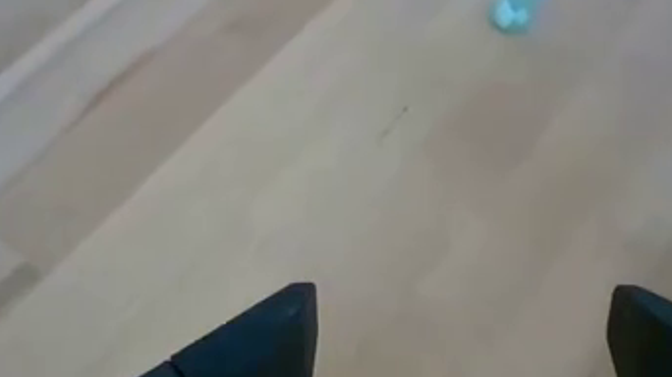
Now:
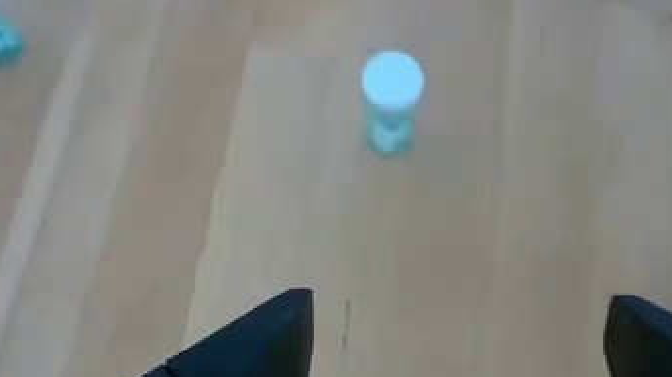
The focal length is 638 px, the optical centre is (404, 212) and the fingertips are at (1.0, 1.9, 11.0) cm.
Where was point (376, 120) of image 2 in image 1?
out of view
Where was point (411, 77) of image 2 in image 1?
out of view
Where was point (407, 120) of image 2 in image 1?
[529, 8]
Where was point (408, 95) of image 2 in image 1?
out of view
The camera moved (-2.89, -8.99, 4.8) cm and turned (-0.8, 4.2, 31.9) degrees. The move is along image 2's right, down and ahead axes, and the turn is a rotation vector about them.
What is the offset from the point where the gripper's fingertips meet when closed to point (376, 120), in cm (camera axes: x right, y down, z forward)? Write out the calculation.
In image 1: out of view, so can't triangulate
Depth ≈ 29.6 cm
Right of the camera = (x − centre x) × depth ÷ focal length = (376 − 404) × 29.6 ÷ 638 = -1.3 cm
Down from the camera = (y − centre y) × depth ÷ focal length = (120 − 212) × 29.6 ÷ 638 = -4.3 cm
From the fingertips = (right, down, depth) − fingertips = (-1.3, -4.3, 29.6) − (1.0, 1.9, 11.0) = (-2.3, -6.2, 18.6) cm
Is that point where the fingertips would close? no
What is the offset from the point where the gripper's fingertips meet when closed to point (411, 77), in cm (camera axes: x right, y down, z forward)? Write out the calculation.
In image 1: out of view, so can't triangulate
Depth ≈ 27.4 cm
Right of the camera = (x − centre x) × depth ÷ focal length = (411 − 404) × 27.4 ÷ 638 = 0.3 cm
Down from the camera = (y − centre y) × depth ÷ focal length = (77 − 212) × 27.4 ÷ 638 = -5.8 cm
From the fingertips = (right, down, depth) − fingertips = (0.3, -5.8, 27.4) − (1.0, 1.9, 11.0) = (-0.7, -7.7, 16.4) cm
Is that point where the fingertips would close? no
